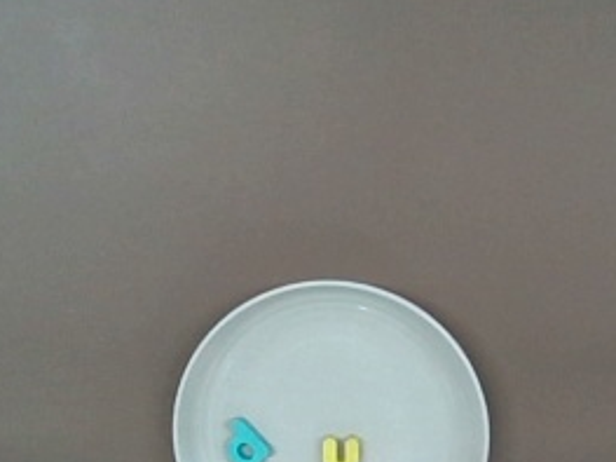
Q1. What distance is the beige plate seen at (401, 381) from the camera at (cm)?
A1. 57.0 centimetres

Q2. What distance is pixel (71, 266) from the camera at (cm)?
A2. 59.8 centimetres

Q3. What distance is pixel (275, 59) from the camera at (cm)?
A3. 57.1 centimetres

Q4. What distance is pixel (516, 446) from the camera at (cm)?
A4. 56.9 centimetres

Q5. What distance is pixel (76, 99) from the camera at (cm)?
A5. 58.9 centimetres

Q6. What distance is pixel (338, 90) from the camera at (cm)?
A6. 56.7 centimetres

